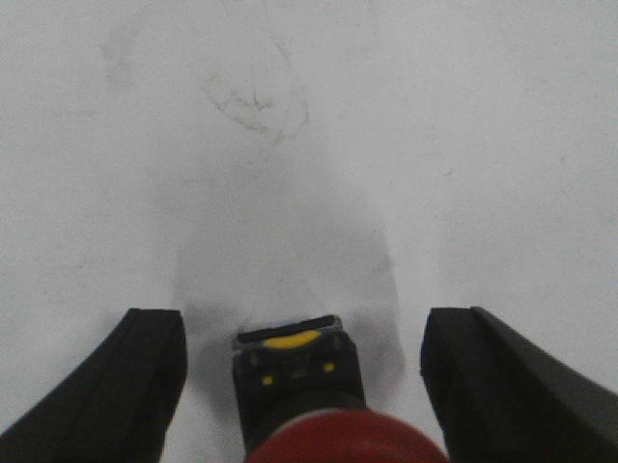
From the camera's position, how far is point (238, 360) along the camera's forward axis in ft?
0.385

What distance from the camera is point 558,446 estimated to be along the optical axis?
7.1 centimetres

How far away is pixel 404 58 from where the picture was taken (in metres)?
0.161

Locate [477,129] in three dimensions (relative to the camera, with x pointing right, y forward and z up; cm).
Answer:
(5.8, 16.4, 3.0)

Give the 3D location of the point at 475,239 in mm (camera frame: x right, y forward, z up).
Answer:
(57, 163, -8)

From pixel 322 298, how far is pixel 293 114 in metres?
0.061

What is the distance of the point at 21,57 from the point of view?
0.146 meters

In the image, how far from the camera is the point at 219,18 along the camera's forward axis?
0.504ft

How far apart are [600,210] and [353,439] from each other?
5.44 inches

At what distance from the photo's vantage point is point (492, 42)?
6.50 inches

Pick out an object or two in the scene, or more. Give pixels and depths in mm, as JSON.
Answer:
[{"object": "table", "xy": [386, 116], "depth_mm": 160}, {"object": "red button", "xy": [332, 439], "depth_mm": 76}]

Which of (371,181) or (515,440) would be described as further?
(371,181)

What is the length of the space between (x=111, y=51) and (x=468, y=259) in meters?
0.134

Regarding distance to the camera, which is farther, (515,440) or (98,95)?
(98,95)

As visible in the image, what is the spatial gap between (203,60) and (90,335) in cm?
9.3

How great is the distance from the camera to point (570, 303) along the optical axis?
16.7 centimetres

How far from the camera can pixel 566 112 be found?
0.168 metres

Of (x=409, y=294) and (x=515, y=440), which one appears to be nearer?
(x=515, y=440)
